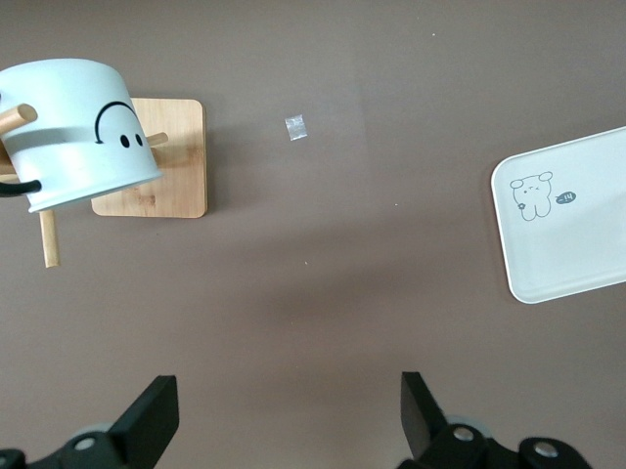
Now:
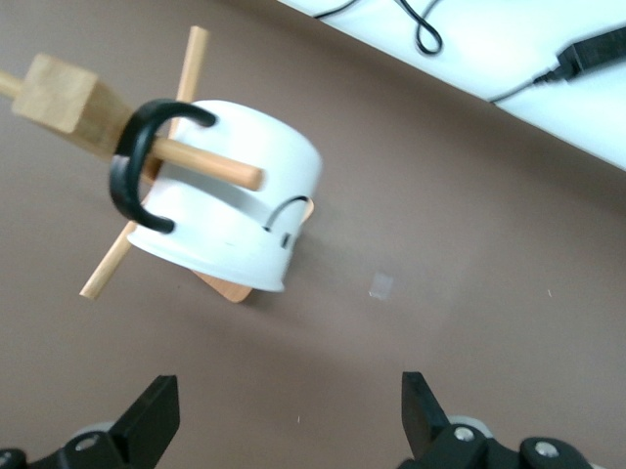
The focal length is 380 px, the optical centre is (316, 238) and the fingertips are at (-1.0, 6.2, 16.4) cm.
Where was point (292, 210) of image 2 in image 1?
[108, 118]
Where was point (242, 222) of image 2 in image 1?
[77, 148]
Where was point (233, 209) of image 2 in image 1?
[63, 144]
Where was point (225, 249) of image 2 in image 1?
[83, 173]
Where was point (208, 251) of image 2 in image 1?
[76, 181]
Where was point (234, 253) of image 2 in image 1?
[91, 172]
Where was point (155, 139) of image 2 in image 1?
out of view
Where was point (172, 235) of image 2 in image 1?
[45, 188]
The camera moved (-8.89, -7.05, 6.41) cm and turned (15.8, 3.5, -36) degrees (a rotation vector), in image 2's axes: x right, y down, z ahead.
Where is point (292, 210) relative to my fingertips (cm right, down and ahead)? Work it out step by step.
Match in image 1: (108, 118)
Lens distortion: small
With the camera's turn undone = (108, 118) rotated by (-15.8, -3.5, 36) degrees = (172, 120)
Parallax in x = 172 − 292 = -120 px
Pixels from centre = 172 − 316 = -144 px
Depth = (focal length × move right − pixels from centre × move ahead) ÷ parallax = (380 × (-8.89) − (-144) × 6.41) ÷ (-120) = (-3378.2 − (-923.04)) ÷ (-120) = -2455.16 ÷ (-120) = 20.5 cm
Right of the camera = (x − centre x) × depth ÷ focal length = (292 − 316) × 20.5 ÷ 380 = -1.3 cm
Down from the camera = (y − centre y) × depth ÷ focal length = (210 − 238) × 20.5 ÷ 380 = -1.5 cm
From the fingertips = (right, down, depth) − fingertips = (-1.3, -1.5, 20.5) − (-1.0, 6.2, 16.4) = (-0.3, -7.7, 4.1) cm
Between the fingers? no
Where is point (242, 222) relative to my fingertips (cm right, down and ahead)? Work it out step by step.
Match in image 1: (77, 148)
Lens distortion: small
With the camera's turn undone = (77, 148) rotated by (-15.8, -3.5, 36) degrees = (129, 123)
Parallax in x = 129 − 242 = -113 px
Pixels from centre = 129 − 316 = -187 px
Depth = (focal length × move right − pixels from centre × move ahead) ÷ parallax = (380 × (-8.89) − (-187) × 6.41) ÷ (-113) = (-3378.2 − (-1198.67)) ÷ (-113) = -2179.53 ÷ (-113) = 19.3 cm
Right of the camera = (x − centre x) × depth ÷ focal length = (242 − 316) × 19.3 ÷ 380 = -3.8 cm
Down from the camera = (y − centre y) × depth ÷ focal length = (222 − 238) × 19.3 ÷ 380 = -0.8 cm
From the fingertips = (right, down, depth) − fingertips = (-3.8, -0.8, 19.3) − (-1.0, 6.2, 16.4) = (-2.8, -7.0, 2.9) cm
Between the fingers? no
